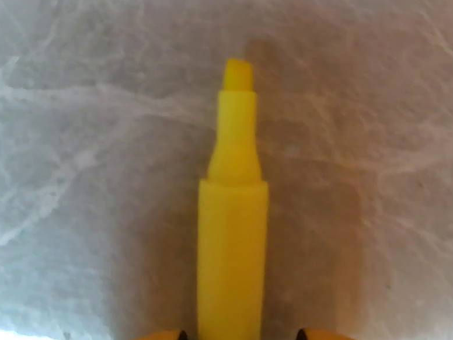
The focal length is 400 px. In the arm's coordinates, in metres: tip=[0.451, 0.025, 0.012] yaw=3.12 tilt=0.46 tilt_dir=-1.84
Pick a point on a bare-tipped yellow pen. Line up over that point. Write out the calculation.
Bare-tipped yellow pen: pixel (232, 229)
Spot straight below the gripper: (241, 334)
Error right in the picture ≈ -0.004 m
Error up in the picture ≈ 0.031 m
Picture right, in the arm's axes = (cos(yaw), sin(yaw)) = (cos(3.12), sin(3.12)) = (-1.000, 0.022)
Picture up, in the arm's axes = (-sin(yaw), cos(yaw)) = (-0.022, -1.000)
Move = error right × picture right + error up × picture up = -0.004 × (-1.000, 0.022) + 0.031 × (-0.022, -1.000) = (0.003, -0.031) m
Target = tip + move = (0.451, 0.025) + (0.003, -0.031) = (0.454, -0.006) m
Length of the move = √(0.003² + (-0.031)²) = 0.031 m
Lined up already (within 0.02 m)? 0.031 ≥ 0.02, so no
